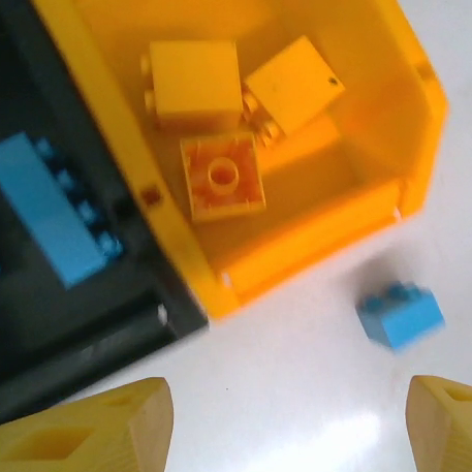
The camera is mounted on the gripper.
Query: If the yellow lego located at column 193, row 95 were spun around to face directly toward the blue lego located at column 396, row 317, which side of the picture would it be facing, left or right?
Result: Right.
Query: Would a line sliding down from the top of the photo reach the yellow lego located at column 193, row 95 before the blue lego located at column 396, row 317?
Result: Yes.
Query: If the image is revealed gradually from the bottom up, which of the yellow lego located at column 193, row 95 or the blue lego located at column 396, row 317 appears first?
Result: The blue lego.
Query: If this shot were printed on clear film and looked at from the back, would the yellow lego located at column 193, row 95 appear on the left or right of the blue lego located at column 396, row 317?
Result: Right.
